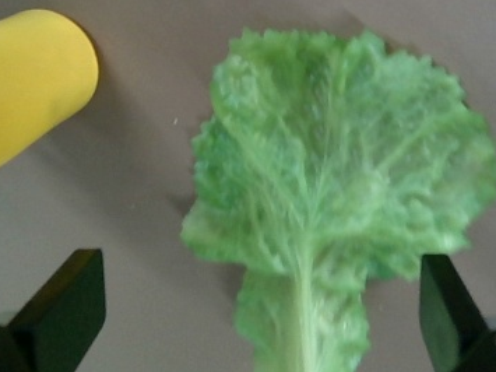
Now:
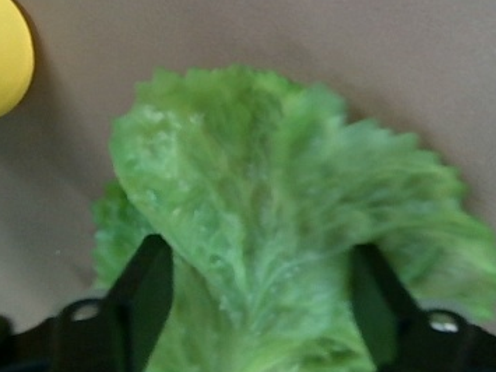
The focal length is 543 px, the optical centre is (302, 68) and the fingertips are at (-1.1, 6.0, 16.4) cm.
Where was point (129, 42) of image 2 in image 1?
[170, 42]
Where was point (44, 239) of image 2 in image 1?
[119, 200]
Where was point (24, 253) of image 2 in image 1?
[105, 212]
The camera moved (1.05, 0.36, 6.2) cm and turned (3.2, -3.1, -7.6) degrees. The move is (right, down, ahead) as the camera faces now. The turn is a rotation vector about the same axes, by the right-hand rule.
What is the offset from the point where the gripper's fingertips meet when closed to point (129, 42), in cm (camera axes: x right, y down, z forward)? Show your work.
In image 1: (170, 42)
Lens distortion: small
With the camera's turn undone = (170, 42) rotated by (-3.2, 3.1, 7.6) degrees = (203, 57)
Parallax in x = 203 - 129 = 74 px
Pixels from centre = 203 - 302 = -99 px
Depth = (focal length · move right - pixels from centre · move ahead) / parallax = (543 · 1.05 - (-99) · 6.2) / 74 = (570.15 - (-613.8)) / 74 = 1183.95 / 74 = 16.0 cm
Right of the camera = (x - centre x) · depth / focal length = (129 - 302) · 16.0 / 543 = -5.1 cm
Down from the camera = (y - centre y) · depth / focal length = (42 - 68) · 16.0 / 543 = -0.8 cm
From the fingertips = (right, down, depth) - fingertips = (-5.1, -0.8, 16.0) - (-1.1, 6.0, 16.4) = (-4.0, -6.8, -0.4) cm
Would the fingertips close on that exact spot? no
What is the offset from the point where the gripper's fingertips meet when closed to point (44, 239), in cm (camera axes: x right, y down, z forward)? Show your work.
In image 1: (119, 200)
Lens distortion: small
With the camera's turn undone = (119, 200) rotated by (-3.2, 3.1, 7.6) degrees = (131, 206)
Parallax in x = 131 - 44 = 87 px
Pixels from centre = 131 - 302 = -171 px
Depth = (focal length · move right - pixels from centre · move ahead) / parallax = (543 · 1.05 - (-171) · 6.2) / 87 = (570.15 - (-1060.2)) / 87 = 1630.35 / 87 = 18.7 cm
Right of the camera ≈ -9.0 cm
Down from the camera ≈ 6.0 cm
From the fingertips = (right, down, depth) - fingertips = (-9.0, 6.0, 18.7) - (-1.1, 6.0, 16.4) = (-7.9, 0.0, 2.3) cm
Would the fingertips close on that exact spot? no
